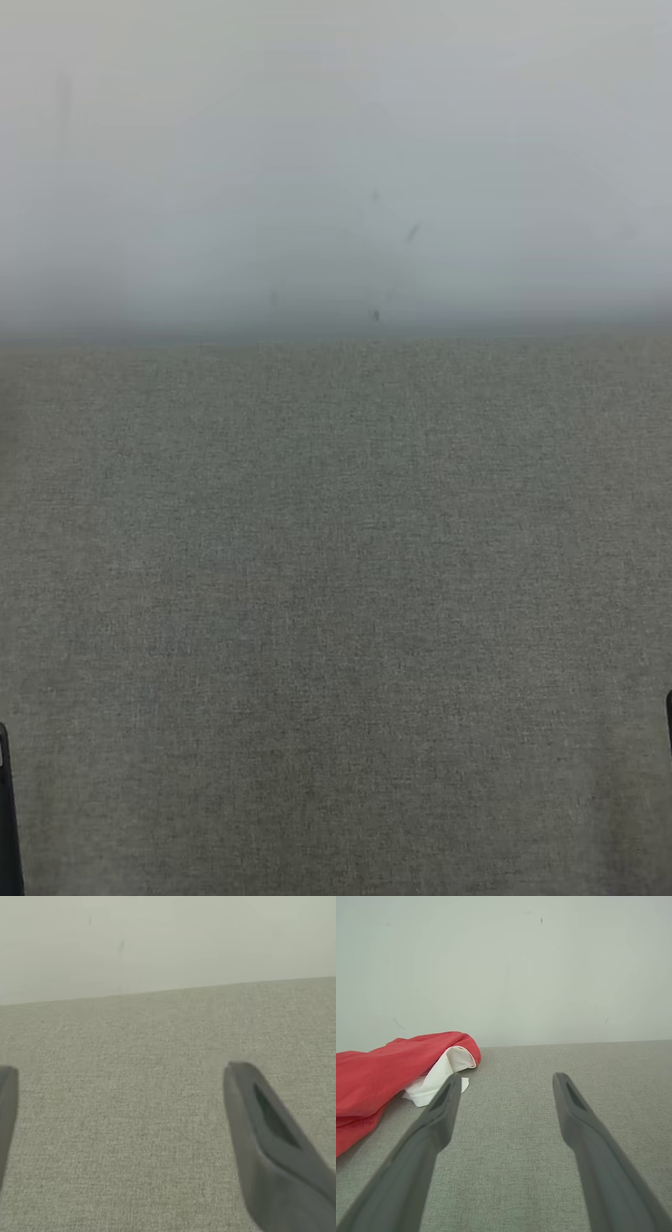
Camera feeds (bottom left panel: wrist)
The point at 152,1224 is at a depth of 236 mm.
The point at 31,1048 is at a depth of 386 mm.
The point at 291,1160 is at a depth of 86 mm.
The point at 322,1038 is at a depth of 354 mm.
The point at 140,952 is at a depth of 623 mm.
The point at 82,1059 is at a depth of 357 mm.
